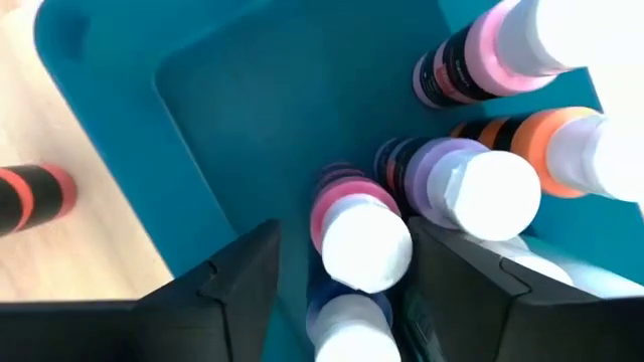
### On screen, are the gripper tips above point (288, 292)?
Yes.

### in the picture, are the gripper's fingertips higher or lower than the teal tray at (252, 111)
The gripper's fingertips are lower in the picture.

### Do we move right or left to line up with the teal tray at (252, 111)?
Left, no doubt.

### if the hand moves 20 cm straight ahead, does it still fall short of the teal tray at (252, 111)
No.

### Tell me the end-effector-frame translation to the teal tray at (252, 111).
Move 5.0 cm to the left, 2.6 cm up and 9.5 cm forward.

